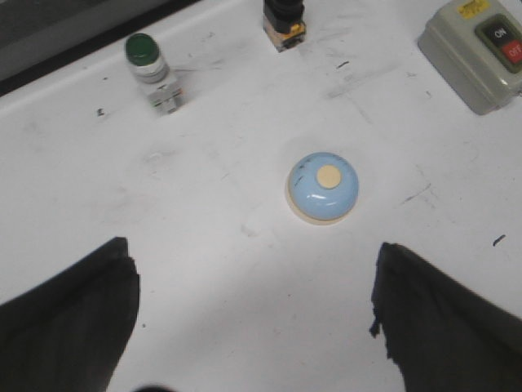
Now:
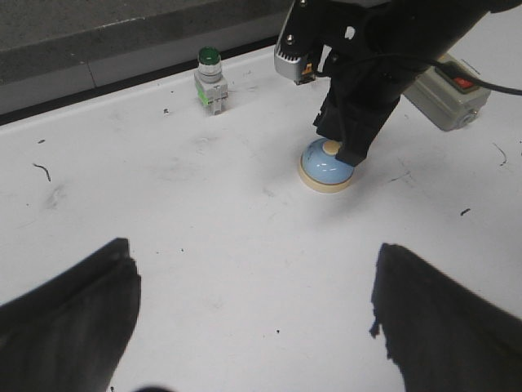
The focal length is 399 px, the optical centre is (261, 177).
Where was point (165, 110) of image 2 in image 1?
[100, 111]
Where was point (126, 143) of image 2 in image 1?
[52, 170]
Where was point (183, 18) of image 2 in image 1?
out of view
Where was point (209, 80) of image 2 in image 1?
[151, 80]
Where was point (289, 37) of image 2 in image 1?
moved
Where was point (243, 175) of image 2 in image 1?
[213, 208]
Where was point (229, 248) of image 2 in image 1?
[201, 321]
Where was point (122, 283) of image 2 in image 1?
on the gripper
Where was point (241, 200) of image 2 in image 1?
[212, 247]
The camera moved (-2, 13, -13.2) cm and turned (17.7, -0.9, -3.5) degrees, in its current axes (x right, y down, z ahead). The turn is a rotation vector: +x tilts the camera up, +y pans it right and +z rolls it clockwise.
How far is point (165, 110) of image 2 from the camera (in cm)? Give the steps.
Same point in image 1: (100, 111)
Lens distortion: small
With the camera's turn undone = (100, 111) rotated by (-17.7, 0.9, 3.5) degrees = (109, 226)
Shift in y = 226 − 110 = 116 px
Pixels from centre = 226 − 177 = 49 px
Depth = (focal length × move down − pixels from centre × move ahead) / shift = (399 × 13 − 49 × (-13.2)) / 116 = (5187 − (-646.8)) / 116 = 5833.8 / 116 = 50.3 cm
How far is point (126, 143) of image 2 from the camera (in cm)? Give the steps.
Same point in image 1: (52, 170)
Lens distortion: small
With the camera's turn undone = (52, 170) rotated by (-17.7, 0.9, 3.5) degrees = (49, 283)
Shift in y = 283 − 143 = 140 px
Pixels from centre = 283 − 177 = 106 px
Depth = (focal length × move down − pixels from centre × move ahead) / shift = (399 × 13 − 106 × (-13.2)) / 140 = (5187 − (-1399.2)) / 140 = 6586.2 / 140 = 47.0 cm
